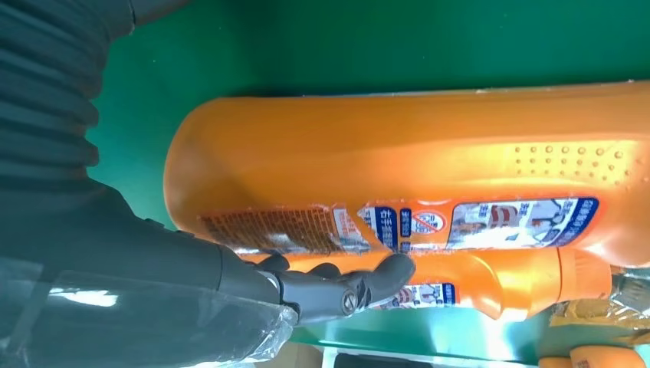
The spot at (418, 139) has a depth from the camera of 4 inches.
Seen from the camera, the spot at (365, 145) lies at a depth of 4 inches.
